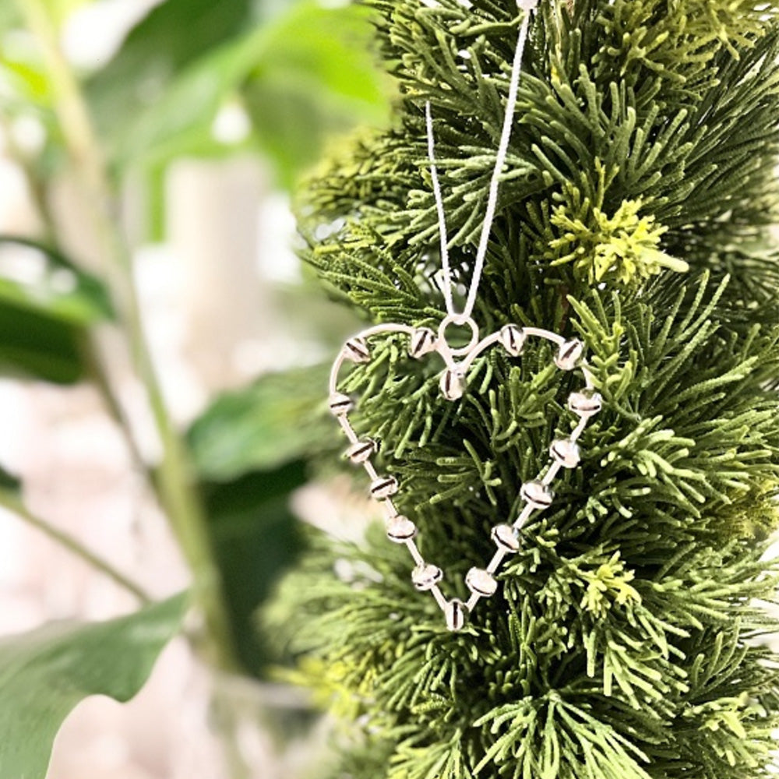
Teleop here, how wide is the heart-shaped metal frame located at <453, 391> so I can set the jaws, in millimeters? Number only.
84
